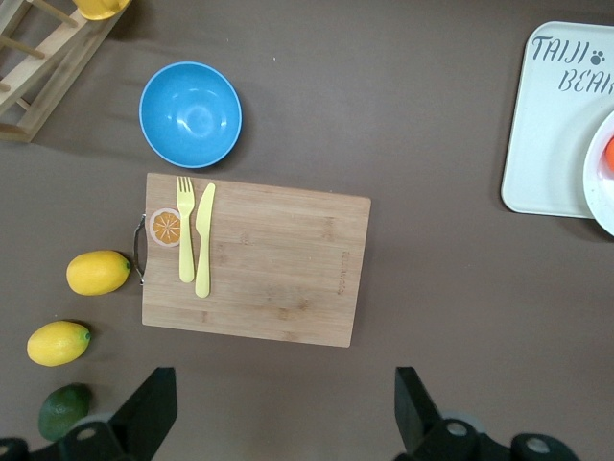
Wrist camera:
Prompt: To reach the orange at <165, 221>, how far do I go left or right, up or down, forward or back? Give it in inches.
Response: left by 8.1; up by 1.9; forward by 15.4

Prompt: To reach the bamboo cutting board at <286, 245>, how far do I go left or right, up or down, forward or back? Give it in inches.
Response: left by 1.0; up by 0.4; forward by 15.8

